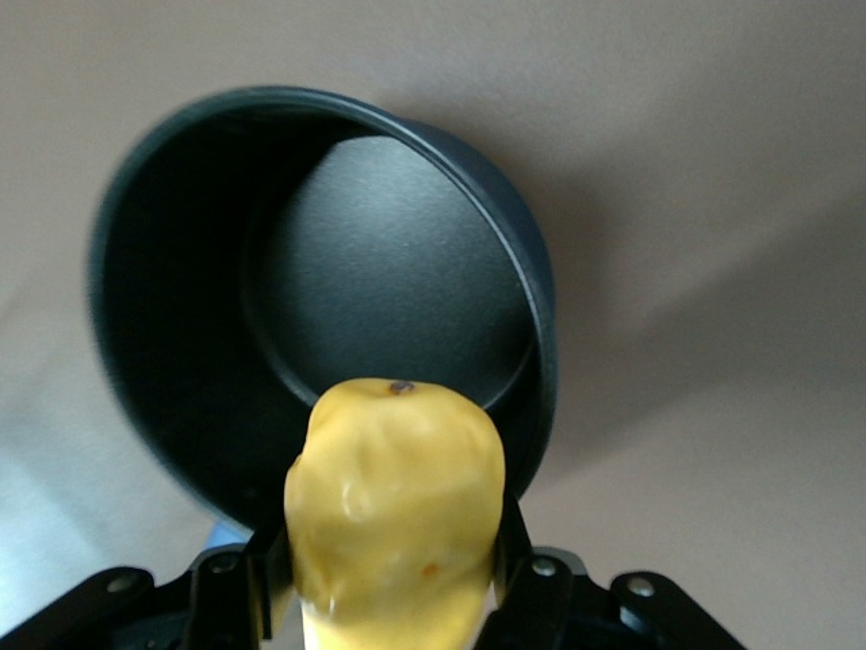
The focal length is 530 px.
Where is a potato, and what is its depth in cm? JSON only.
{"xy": [391, 507], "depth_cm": 11.4}
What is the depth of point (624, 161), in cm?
20.3
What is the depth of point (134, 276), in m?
0.190
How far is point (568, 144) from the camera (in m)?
0.206
